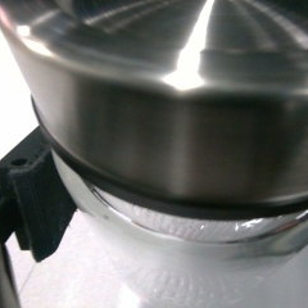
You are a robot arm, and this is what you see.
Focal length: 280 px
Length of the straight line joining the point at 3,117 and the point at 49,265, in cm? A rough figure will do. They're about 15 centimeters apart.
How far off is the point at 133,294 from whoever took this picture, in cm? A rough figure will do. Looks like 19 centimeters.
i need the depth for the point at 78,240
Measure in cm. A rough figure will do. 21 centimeters, roughly.
